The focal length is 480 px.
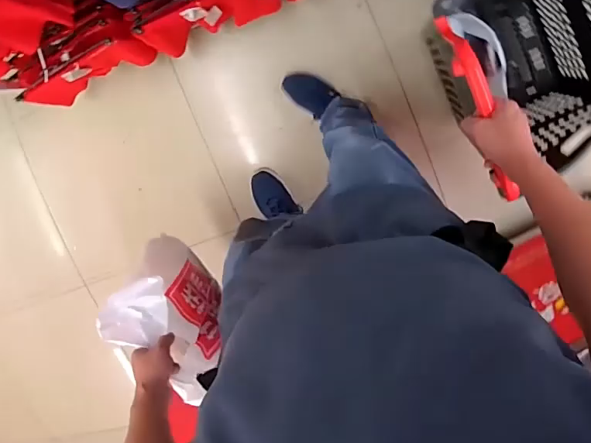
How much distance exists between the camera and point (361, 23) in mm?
1281

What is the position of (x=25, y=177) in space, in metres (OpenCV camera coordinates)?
(-0.917, -0.117, 1.434)

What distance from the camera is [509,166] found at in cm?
49.1

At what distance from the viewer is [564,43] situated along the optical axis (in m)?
1.078

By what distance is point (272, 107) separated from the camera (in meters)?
1.341

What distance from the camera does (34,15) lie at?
605 millimetres

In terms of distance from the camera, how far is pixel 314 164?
1298 mm

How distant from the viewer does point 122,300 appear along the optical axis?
775 millimetres

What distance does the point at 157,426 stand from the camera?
519mm

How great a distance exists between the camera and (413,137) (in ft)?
4.509
